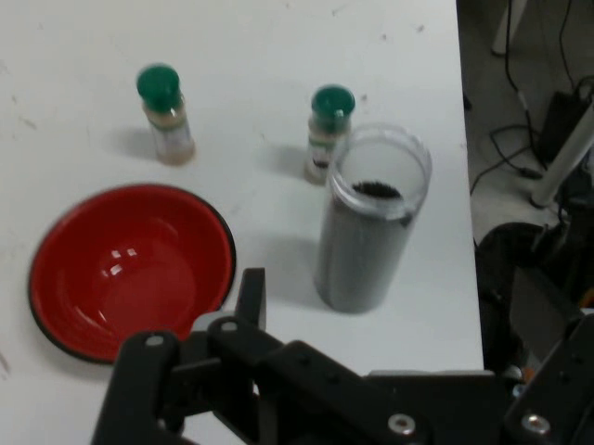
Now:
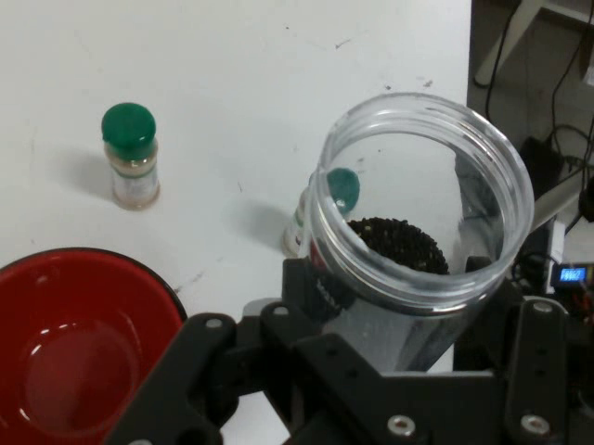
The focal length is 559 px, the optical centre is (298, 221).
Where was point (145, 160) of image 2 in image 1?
[174, 111]
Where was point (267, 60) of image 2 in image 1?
[273, 33]
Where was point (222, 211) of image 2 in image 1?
[249, 156]
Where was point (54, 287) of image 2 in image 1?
[118, 221]
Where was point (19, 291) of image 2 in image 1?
[90, 224]
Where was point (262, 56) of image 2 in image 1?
[267, 31]
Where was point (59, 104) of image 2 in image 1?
[105, 95]
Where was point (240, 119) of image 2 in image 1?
[255, 82]
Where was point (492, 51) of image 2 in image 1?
[502, 19]
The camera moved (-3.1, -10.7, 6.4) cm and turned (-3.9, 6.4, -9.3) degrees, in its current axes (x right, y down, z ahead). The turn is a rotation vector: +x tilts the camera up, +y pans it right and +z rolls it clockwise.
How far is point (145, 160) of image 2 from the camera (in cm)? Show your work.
In image 1: (174, 111)
Lens distortion: small
Without the rotation = (174, 111) rotated by (3.9, -6.4, 9.3) degrees = (128, 42)
Disparity in y = 42 - 160 = -118 px
Pixels from centre = 42 - 221 = -179 px
Depth = (focal length × move down - pixels from centre × move ahead) / disparity = (559 × (-10.7) - (-179) × 6.4) / (-118) = (-5981.3 - (-1145.6)) / (-118) = -4835.7 / (-118) = 41.0 cm
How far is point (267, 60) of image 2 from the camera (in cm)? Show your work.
In image 1: (273, 33)
Lens distortion: small
Without the rotation = (273, 33) rotated by (3.9, -6.4, 9.3) degrees = (244, -19)
Disparity in y = -19 - 60 = -79 px
Pixels from centre = -19 - 221 = -240 px
Depth = (focal length × move down - pixels from centre × move ahead) / disparity = (559 × (-10.7) - (-240) × 6.4) / (-79) = (-5981.3 - (-1536)) / (-79) = -4445.3 / (-79) = 56.3 cm
